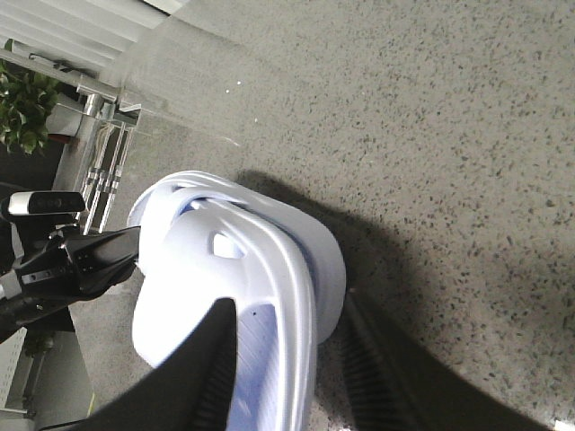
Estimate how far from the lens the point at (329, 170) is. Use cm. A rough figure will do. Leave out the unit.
31
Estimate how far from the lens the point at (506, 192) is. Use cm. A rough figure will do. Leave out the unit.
20
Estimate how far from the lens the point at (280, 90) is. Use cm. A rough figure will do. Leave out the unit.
40
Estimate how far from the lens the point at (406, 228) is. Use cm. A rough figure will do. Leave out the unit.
24
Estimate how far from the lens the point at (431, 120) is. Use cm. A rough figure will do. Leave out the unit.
24
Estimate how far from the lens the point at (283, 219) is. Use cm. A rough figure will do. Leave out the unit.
24
